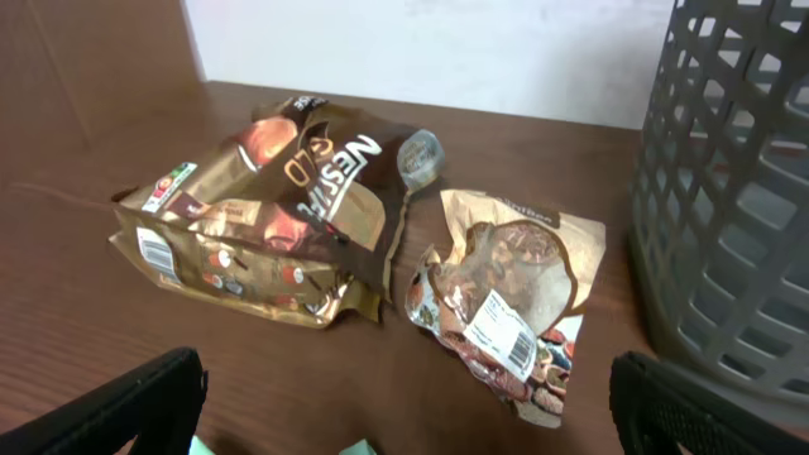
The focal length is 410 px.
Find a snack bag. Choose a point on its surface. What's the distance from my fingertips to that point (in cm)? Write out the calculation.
Where the fingertips would meet: pixel (402, 373), depth ≈ 9.5 cm
Snack bag: pixel (496, 298), depth ≈ 27.6 cm
Ahead = object depth − fingertip depth = 27.6 − 9.5 = 18.1 cm
Right of the fingertips ≈ 6.1 cm
Down from the fingertips ≈ 1.4 cm
Distance = √(ahead² + right² + down²) = √(18.1² + 6.1² + 1.4²) = 19.2 cm
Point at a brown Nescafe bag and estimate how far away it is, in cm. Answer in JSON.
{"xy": [262, 231], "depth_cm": 27.0}
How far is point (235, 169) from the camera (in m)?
0.315
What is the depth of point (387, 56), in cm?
58.9
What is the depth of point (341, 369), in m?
0.272
